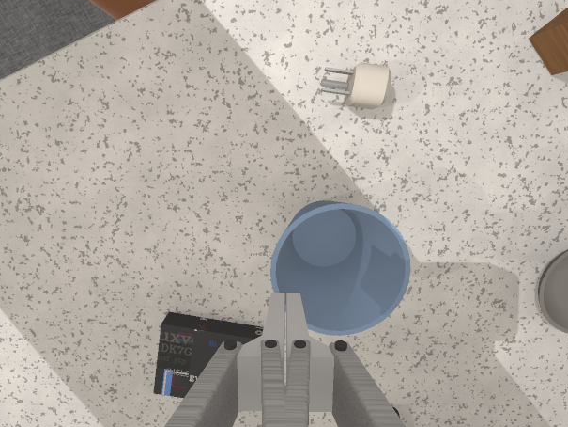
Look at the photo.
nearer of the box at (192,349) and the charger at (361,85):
charger
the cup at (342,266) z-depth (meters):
0.26
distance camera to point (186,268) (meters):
0.27
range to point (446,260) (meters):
0.27
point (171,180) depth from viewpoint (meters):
0.25
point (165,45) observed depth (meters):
0.23
